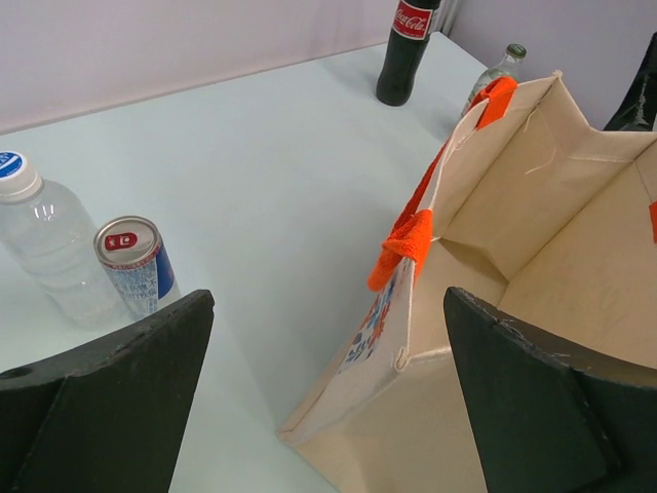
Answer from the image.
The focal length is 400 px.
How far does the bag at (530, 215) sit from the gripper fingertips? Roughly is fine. I estimate 14 in.
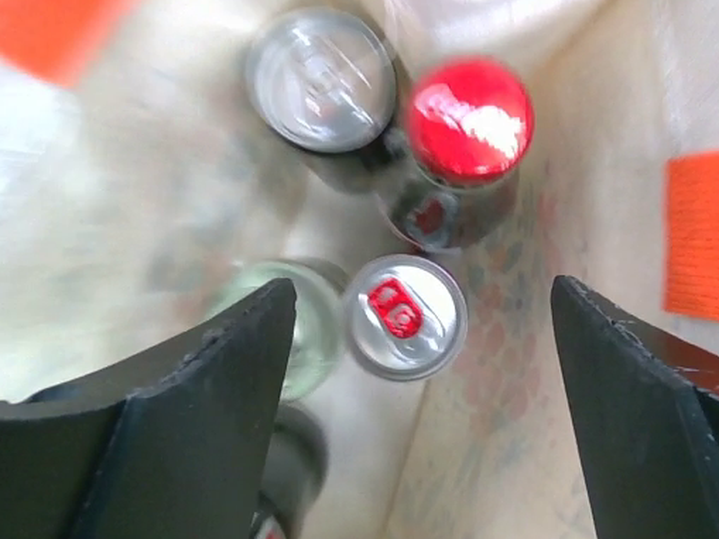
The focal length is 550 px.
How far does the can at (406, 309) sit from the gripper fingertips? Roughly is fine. I estimate 3 in.
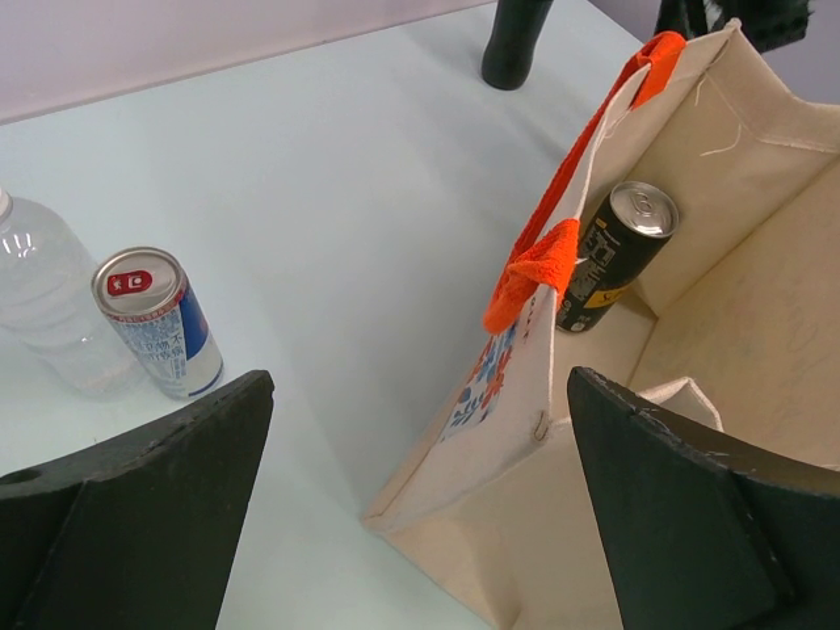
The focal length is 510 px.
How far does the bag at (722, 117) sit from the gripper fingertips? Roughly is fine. I estimate 12 in.
